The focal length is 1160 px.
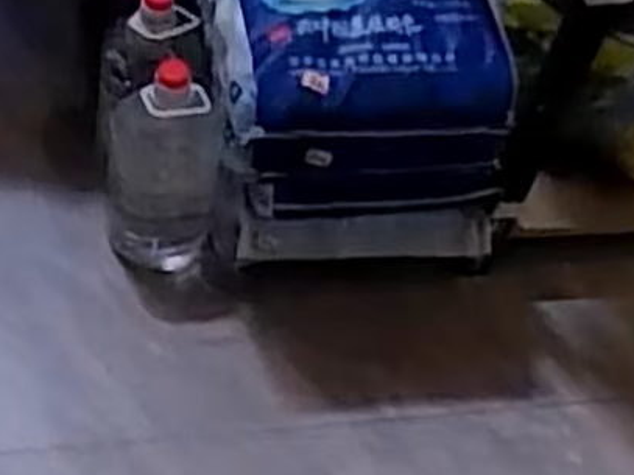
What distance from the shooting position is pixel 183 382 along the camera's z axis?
5.521 feet

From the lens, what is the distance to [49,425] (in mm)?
1584

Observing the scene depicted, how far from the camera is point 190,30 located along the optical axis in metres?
1.673

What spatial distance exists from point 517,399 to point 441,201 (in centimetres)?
31.0

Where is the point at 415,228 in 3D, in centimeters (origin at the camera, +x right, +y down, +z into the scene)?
(14.3, -1.5, 176.3)

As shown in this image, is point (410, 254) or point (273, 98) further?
point (410, 254)

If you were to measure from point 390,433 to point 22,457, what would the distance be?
513 millimetres

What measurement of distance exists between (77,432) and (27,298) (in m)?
0.234

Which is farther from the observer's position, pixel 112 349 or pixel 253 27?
pixel 112 349

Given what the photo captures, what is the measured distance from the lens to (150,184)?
1.806 meters

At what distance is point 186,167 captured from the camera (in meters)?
1.748

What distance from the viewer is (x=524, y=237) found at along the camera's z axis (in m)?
1.867

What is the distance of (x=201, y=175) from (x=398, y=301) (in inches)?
13.81

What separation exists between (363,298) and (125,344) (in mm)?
365

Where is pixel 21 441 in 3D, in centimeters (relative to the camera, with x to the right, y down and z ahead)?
(-40.1, 27.7, 155.1)

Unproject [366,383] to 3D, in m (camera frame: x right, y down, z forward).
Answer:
(0.070, 0.214, 1.746)

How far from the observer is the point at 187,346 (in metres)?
1.730

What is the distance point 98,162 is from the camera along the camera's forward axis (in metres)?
1.854

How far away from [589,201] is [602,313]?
17.7 centimetres

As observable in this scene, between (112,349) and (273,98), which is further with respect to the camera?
(112,349)

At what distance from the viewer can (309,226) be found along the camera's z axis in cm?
173.9
